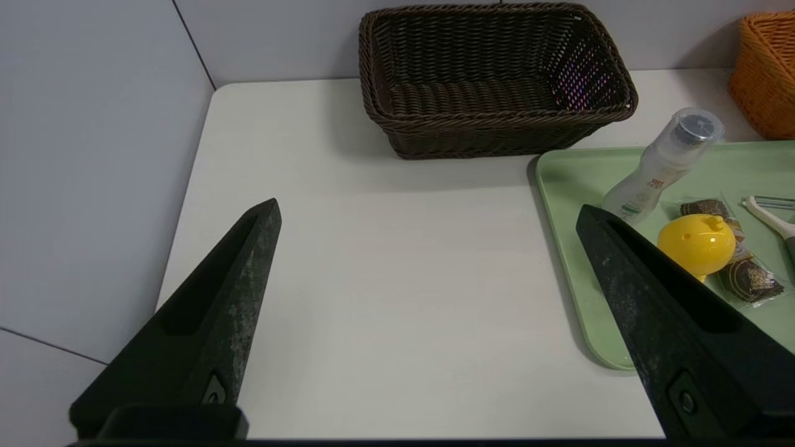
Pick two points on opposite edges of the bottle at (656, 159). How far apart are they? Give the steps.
Physical span ≈ 4.0 cm
Opposite edges: (645, 149), (678, 179)
Apparent span = √((678 − 645)² + (179 − 149)²) = 45 px
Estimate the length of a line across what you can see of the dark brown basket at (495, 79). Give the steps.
Physical span ≈ 30.0 cm
Opposite edges: (361, 85), (628, 73)
Apparent span = √((628 − 361)² + (85 − 73)²) = 267 px
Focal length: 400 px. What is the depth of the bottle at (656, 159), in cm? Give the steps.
Distance from the camera = focal length × physical span ÷ apparent span = 400 × 4.0 ÷ 45 = 35.6 cm
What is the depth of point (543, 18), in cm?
50.4
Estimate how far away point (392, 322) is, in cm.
40.1
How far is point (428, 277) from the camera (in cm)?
42.7
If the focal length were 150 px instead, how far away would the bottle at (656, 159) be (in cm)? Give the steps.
Distance from the camera = focal length × physical span ÷ apparent span = 150 × 4.0 ÷ 45 = 13.3 cm
